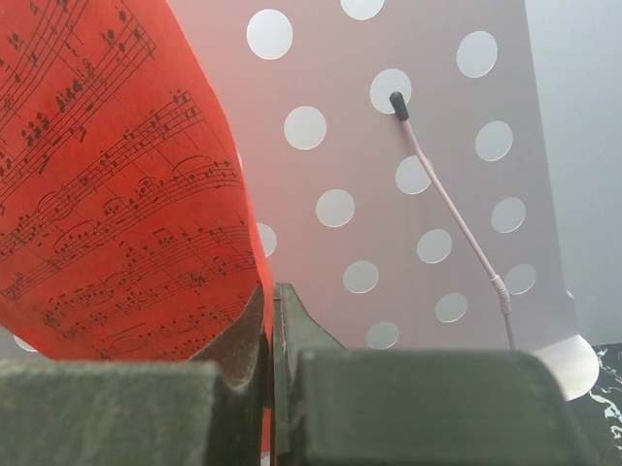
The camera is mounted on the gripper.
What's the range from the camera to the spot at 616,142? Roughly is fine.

Around 63 cm

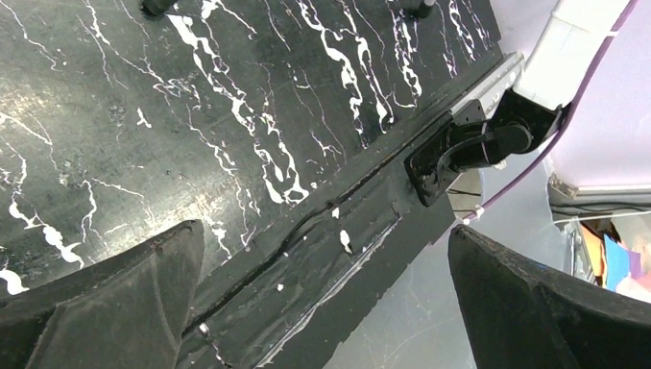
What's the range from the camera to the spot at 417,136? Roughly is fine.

Around 53 cm

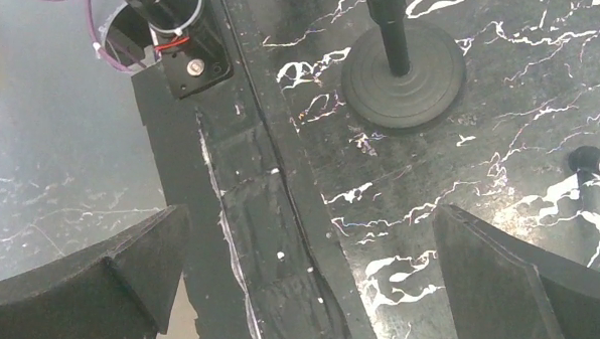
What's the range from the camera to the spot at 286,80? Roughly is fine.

Around 43 cm

